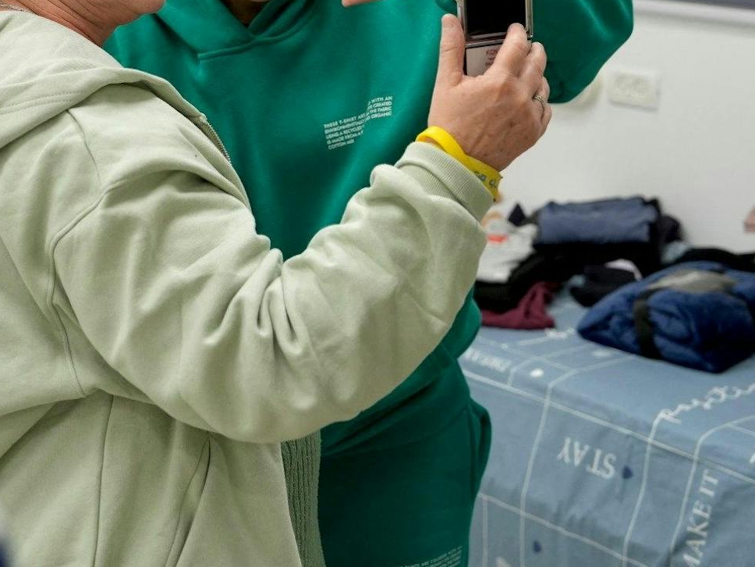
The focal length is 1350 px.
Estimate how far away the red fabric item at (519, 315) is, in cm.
296.9
